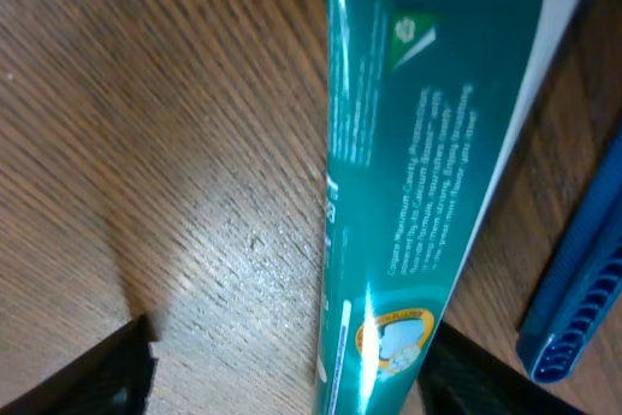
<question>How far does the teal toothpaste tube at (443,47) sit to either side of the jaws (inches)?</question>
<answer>Best guess: 0.8 in right.</answer>
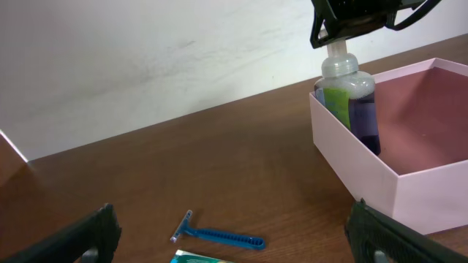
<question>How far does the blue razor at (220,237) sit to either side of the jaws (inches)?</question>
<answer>Best guess: 0.7 in left.</answer>
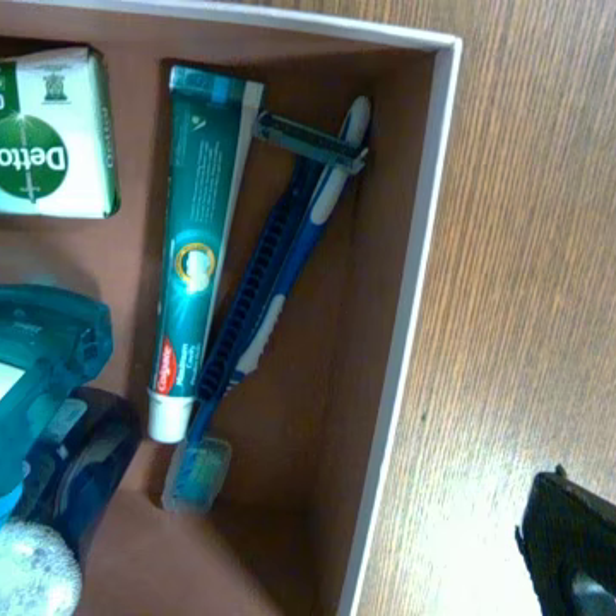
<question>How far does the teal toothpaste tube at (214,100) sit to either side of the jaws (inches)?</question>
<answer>Best guess: 0.6 in left.</answer>
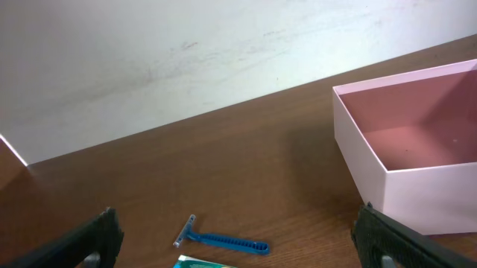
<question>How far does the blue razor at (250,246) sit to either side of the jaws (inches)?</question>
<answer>Best guess: 0.5 in right.</answer>
